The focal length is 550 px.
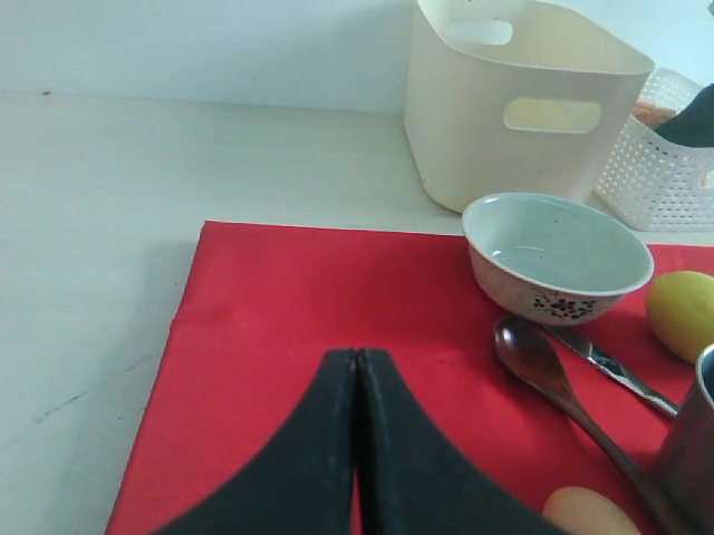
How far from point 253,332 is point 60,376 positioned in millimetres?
113

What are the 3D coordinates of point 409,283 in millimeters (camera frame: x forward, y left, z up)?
(394, -40, -29)

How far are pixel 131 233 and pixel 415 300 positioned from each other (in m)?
0.235

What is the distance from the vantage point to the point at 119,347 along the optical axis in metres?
0.346

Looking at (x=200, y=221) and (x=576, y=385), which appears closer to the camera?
(x=576, y=385)

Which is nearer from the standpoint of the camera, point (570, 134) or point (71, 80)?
point (570, 134)

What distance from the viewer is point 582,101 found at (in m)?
0.416

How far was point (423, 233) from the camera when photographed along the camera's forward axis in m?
0.481

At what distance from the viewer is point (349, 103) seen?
67.8 cm

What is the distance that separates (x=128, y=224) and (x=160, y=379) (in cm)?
18.7

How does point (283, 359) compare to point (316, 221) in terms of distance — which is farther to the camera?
point (316, 221)

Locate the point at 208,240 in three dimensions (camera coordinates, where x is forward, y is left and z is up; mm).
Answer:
(419, 112, 2)

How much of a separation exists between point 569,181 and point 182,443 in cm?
36.7

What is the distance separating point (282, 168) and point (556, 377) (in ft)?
1.100

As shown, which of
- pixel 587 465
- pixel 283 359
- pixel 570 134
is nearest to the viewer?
pixel 587 465

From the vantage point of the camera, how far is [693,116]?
478 millimetres

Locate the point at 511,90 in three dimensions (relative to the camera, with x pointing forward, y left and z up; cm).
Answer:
(40.8, -11.6, 11.3)

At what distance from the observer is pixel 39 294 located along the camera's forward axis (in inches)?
14.86

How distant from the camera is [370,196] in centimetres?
52.3

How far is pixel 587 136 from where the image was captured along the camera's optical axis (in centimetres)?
44.1

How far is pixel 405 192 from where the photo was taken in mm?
537

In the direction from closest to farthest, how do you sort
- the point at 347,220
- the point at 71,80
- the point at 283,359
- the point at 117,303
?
the point at 283,359 → the point at 117,303 → the point at 347,220 → the point at 71,80

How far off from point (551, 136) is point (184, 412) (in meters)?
0.334
